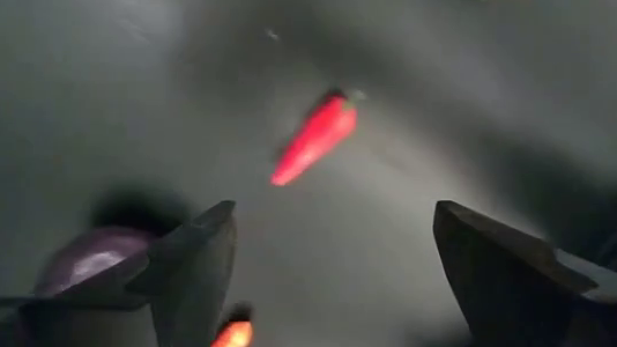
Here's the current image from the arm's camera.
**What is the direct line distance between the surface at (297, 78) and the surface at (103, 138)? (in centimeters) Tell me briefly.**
About 10.4 cm, straight-line.

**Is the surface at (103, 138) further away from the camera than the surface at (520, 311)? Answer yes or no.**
yes

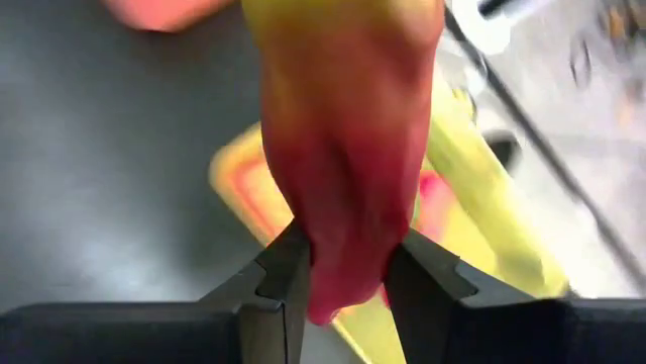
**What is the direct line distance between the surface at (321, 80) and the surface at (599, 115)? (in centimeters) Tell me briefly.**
About 221.0 cm, straight-line.

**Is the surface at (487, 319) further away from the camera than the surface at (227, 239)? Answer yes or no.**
no

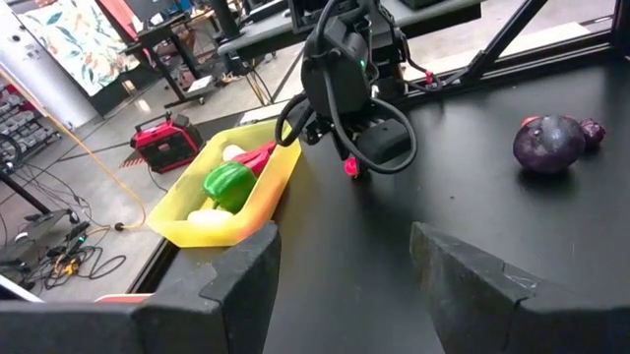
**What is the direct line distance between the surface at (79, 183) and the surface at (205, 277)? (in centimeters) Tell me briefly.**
About 427.1 cm, straight-line.

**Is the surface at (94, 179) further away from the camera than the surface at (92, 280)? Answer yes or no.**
yes

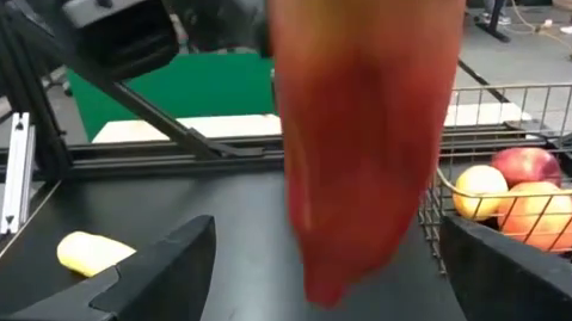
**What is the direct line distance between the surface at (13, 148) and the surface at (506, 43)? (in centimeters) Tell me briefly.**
About 421.9 cm, straight-line.

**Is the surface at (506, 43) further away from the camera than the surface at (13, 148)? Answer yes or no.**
yes

